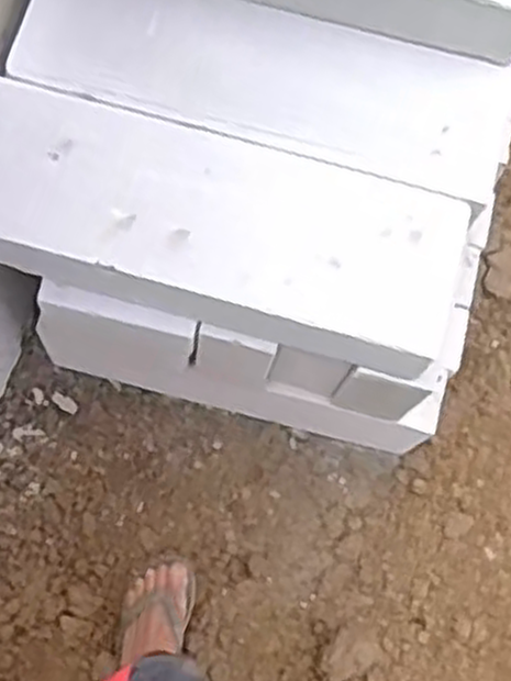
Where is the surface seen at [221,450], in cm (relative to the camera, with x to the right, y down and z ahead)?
(-5.3, 17.2, 133.8)

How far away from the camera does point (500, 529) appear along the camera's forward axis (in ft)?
4.530

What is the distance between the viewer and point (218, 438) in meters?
1.344

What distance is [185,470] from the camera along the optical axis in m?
1.332

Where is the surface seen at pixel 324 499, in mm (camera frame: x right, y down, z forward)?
(106, 245, 1335)

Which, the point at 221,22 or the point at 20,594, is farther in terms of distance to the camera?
the point at 20,594

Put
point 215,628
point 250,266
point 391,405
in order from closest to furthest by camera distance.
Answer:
point 250,266 < point 391,405 < point 215,628

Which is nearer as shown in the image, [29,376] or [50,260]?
[50,260]

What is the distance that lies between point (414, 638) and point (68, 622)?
52.1 centimetres

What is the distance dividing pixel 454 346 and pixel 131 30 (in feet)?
1.957

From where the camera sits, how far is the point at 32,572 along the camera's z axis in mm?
1234

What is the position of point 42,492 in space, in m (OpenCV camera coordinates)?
(-0.321, 0.230, 1.285)

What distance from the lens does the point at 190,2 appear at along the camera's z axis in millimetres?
989

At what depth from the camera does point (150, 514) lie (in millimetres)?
1315

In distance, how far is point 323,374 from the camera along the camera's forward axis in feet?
3.753

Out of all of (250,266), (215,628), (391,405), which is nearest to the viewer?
(250,266)

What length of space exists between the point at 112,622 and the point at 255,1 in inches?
34.05

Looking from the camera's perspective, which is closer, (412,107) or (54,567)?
(412,107)

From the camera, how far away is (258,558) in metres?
1.300

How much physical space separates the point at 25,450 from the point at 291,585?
0.453 m

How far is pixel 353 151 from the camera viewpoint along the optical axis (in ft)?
3.267

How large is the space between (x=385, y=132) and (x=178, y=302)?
30.4cm

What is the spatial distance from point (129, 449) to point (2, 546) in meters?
0.236
